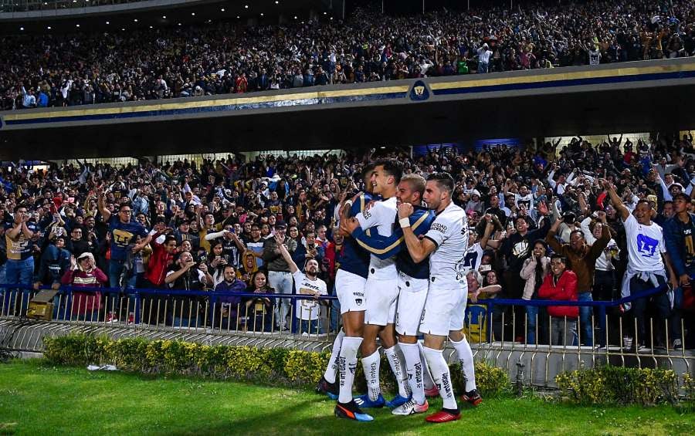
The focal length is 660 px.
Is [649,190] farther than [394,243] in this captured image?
Yes

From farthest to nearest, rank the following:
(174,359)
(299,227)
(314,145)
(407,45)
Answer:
(314,145), (407,45), (299,227), (174,359)

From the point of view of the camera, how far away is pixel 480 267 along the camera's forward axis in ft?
32.7

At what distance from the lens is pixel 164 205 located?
16453 millimetres

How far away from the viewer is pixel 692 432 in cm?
558

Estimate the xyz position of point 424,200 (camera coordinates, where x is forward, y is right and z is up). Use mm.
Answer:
(6574, 768, 177)

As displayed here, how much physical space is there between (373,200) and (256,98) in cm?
1779

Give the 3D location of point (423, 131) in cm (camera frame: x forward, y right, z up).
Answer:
(2586, 299, 340)

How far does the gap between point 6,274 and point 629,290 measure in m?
10.6

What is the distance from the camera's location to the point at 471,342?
28.0 ft

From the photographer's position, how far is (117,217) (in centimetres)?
1210

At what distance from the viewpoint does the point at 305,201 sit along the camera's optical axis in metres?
15.9

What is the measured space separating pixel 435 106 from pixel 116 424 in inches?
686

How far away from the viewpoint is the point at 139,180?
21359 mm

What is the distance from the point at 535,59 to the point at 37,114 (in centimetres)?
1908

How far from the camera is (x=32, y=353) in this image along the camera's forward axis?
10.2 meters

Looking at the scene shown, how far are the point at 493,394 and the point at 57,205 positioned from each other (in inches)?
575

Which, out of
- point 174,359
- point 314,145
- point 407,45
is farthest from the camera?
point 314,145

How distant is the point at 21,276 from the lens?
12.2 m

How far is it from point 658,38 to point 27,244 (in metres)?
17.4

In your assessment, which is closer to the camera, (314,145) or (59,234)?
(59,234)

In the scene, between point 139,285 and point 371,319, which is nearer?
point 371,319

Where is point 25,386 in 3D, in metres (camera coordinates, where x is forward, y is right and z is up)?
(7.90, -3.86, -2.03)
